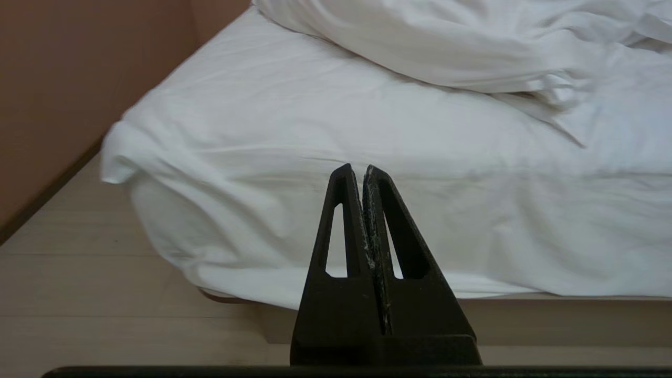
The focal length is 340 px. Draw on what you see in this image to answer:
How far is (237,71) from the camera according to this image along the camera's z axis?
1.883 feet

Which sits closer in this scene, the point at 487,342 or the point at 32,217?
the point at 487,342

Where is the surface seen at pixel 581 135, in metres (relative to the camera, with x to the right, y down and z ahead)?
(0.307, -0.069, 0.420)

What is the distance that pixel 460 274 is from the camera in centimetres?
52.8

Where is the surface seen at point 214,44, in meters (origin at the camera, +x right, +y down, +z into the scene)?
(-0.265, -0.317, 0.733)

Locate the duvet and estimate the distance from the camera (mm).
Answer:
(447, 42), 450 mm

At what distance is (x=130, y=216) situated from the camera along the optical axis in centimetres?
111.1

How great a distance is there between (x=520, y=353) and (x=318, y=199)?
0.651 meters

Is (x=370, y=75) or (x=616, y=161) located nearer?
(x=616, y=161)

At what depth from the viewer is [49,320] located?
0.830 meters

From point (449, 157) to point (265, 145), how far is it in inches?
9.27

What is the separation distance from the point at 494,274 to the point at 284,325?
442mm

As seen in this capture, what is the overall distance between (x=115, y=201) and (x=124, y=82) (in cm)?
72.4

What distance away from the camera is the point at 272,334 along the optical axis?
2.496 ft

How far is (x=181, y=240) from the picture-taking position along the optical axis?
1.749 feet

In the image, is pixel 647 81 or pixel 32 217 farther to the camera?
pixel 32 217

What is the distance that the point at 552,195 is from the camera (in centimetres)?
44.0

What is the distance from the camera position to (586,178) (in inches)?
16.82
